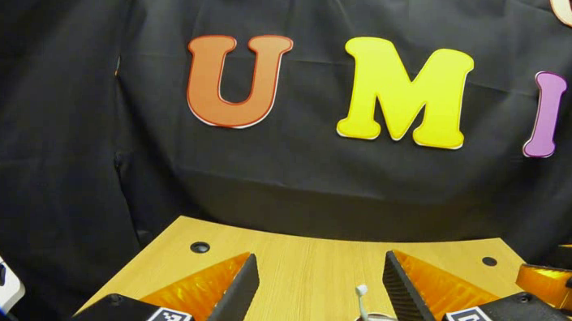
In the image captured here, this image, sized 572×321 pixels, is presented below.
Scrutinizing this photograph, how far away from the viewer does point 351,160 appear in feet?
2.201

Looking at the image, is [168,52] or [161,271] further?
[168,52]

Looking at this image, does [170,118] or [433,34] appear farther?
[170,118]

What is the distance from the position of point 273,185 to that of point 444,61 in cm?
62.7

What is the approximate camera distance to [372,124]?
646mm

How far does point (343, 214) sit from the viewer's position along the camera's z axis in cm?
71.9

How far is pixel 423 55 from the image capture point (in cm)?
58.0

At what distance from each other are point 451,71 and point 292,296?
0.772 m

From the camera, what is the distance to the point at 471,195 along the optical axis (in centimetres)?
64.0

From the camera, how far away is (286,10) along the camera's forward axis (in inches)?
24.40

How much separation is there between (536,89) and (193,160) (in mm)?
1114

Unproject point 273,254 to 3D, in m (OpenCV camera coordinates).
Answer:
(-0.040, 0.289, 0.661)

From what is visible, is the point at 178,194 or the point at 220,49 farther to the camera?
the point at 178,194

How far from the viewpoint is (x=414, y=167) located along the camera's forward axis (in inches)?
25.38

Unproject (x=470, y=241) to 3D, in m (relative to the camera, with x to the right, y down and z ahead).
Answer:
(0.624, 0.330, 0.690)

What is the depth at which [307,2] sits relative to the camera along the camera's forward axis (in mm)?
605

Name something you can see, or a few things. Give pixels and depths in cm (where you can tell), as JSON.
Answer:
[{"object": "light wooden desktop", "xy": [304, 308], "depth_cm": 47.0}, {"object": "white toothbrush", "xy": [361, 293]}]

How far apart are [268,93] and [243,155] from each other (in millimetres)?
202
